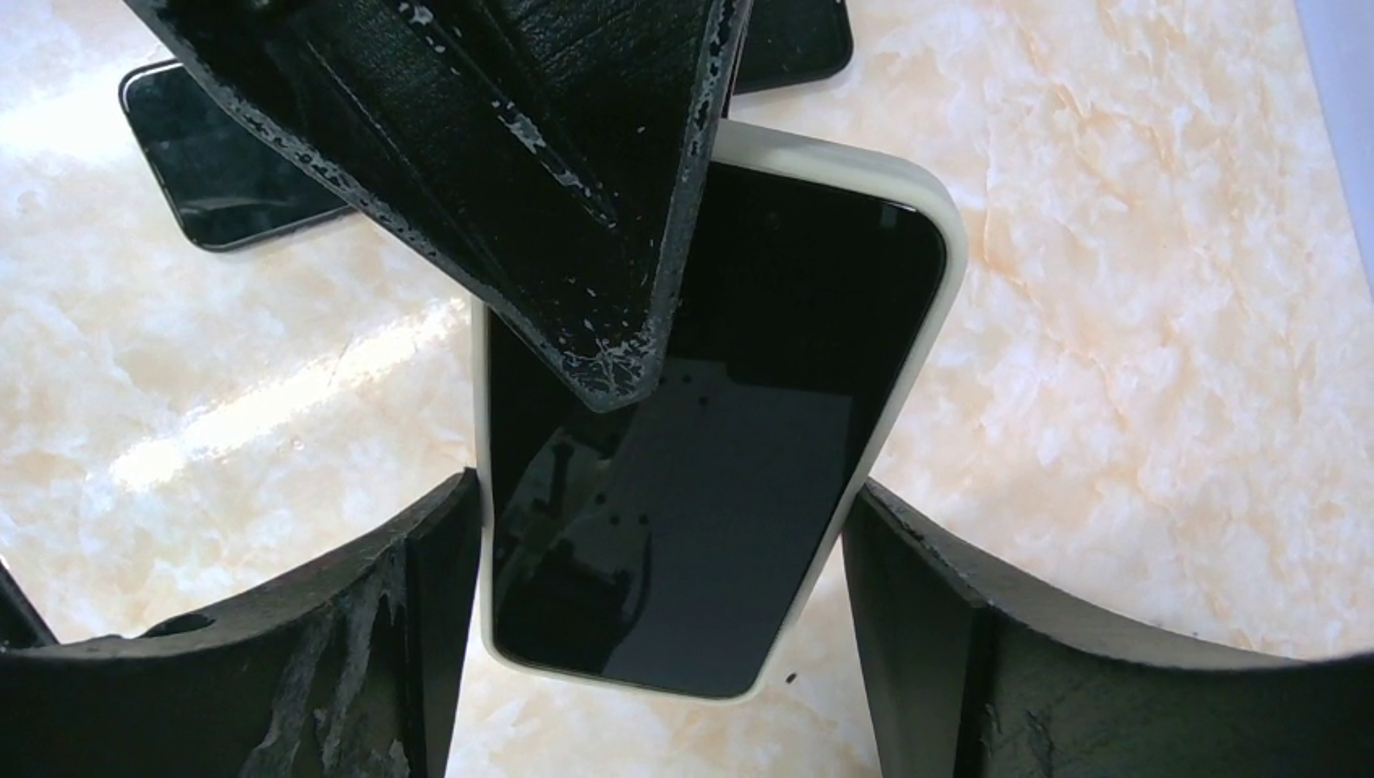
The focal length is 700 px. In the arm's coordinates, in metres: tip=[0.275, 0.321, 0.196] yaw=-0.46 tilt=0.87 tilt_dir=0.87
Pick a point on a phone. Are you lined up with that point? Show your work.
Phone: at (669, 501)
Going straight down, the gripper lands at: (668, 490)
Gap right in the picture ≈ -0.003 m
Gap up in the picture ≈ 0.000 m
Picture right, in the arm's axes = (cos(yaw), sin(yaw)) = (cos(-0.46), sin(-0.46)) = (0.896, -0.444)
Picture up, in the arm's axes = (-sin(yaw), cos(yaw)) = (0.444, 0.896)
Move = gap right × picture right + gap up × picture up = -0.003 × (0.896, -0.444) + 0.000 × (0.444, 0.896) = (-0.003, 0.001) m
Goal = tip + move = (0.275, 0.321) + (-0.003, 0.001) = (0.272, 0.322) m
Length of the move = √((-0.003)² + 0.001²) = 0.003 m
Lined up (within 0.02 m)? 0.003 < 0.02, so yes
